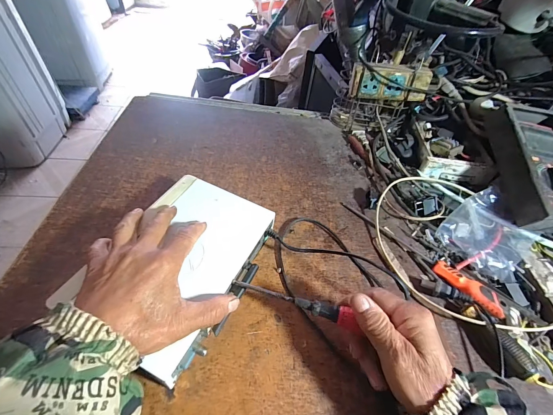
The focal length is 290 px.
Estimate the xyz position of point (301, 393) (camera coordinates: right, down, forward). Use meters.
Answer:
(0.025, 0.185, 0.289)

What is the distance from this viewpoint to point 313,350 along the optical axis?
31.7 centimetres

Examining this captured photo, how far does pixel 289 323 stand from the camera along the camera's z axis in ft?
1.090

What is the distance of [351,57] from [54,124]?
1.820 metres

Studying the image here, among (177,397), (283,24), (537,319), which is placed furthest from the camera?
(283,24)

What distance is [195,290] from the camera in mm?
303

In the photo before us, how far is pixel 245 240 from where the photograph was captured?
0.360m

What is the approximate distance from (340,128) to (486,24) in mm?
280

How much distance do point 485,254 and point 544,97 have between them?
0.510 metres

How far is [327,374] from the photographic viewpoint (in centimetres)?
30.3

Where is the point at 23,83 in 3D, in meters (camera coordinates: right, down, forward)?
(-1.260, -0.617, 1.444)

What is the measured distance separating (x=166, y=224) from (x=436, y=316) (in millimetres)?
348

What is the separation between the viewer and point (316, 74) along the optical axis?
1109 mm

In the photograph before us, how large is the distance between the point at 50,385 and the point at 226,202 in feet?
0.821

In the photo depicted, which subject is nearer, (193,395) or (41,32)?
(193,395)

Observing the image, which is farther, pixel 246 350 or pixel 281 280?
pixel 281 280

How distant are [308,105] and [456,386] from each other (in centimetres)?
111.3

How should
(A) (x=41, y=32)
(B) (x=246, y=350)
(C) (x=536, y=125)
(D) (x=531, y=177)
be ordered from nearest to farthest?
(B) (x=246, y=350) → (D) (x=531, y=177) → (C) (x=536, y=125) → (A) (x=41, y=32)

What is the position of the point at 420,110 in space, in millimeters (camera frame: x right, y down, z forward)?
(302, -203, 608)

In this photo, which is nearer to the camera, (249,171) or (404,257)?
(404,257)

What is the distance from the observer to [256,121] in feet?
1.958

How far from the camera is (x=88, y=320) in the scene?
21.9 centimetres

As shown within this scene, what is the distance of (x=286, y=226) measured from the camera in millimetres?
424
